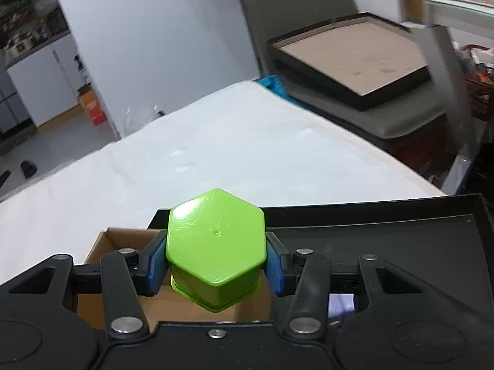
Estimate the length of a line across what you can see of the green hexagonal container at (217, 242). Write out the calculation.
Real size ≈ 4.1 cm
Edges: (165, 251), (267, 251)
Apparent size = 267 − 165 = 102 px
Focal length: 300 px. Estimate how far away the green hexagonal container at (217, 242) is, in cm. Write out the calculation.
Distance from the camera = focal length × real size / apparent size = 300 × 4.1 / 102 = 12.1 cm
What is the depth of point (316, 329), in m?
0.054
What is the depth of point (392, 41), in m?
0.685
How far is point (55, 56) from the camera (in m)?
2.228
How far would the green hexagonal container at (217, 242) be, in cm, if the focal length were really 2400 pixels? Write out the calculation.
Distance from the camera = focal length × real size / apparent size = 2400 × 4.1 / 102 = 96.5 cm
